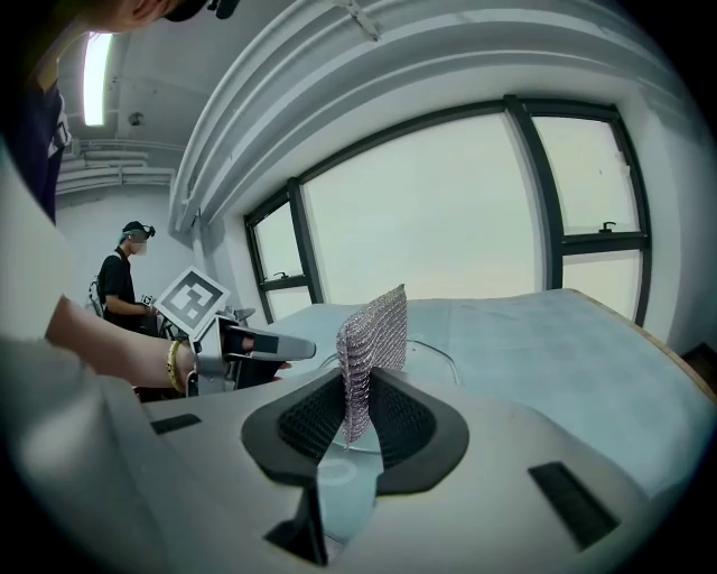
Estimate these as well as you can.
Question: Let me know the depth of the spot at x=226, y=166.
Answer: 1051 mm.

Question: Let me know the depth of the spot at x=259, y=178.
Answer: 1146 mm.

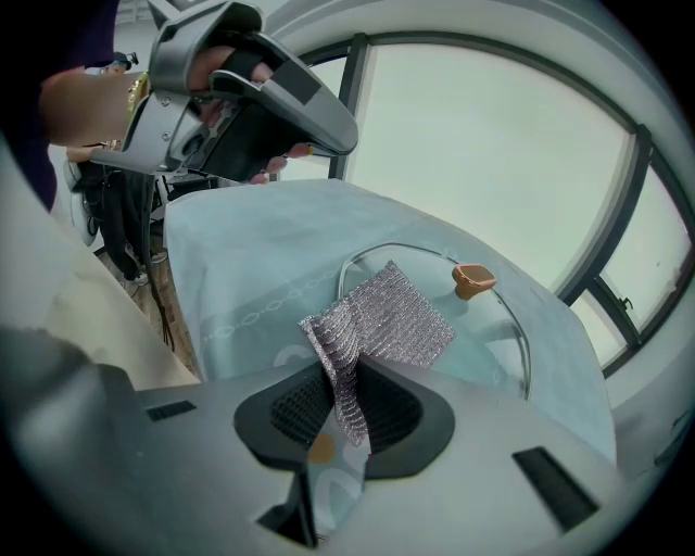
Question: Let me know the depth of the spot at x=231, y=155.
Answer: 89 mm.

Question: Let me know the depth of the spot at x=265, y=340.
Answer: 131 mm.

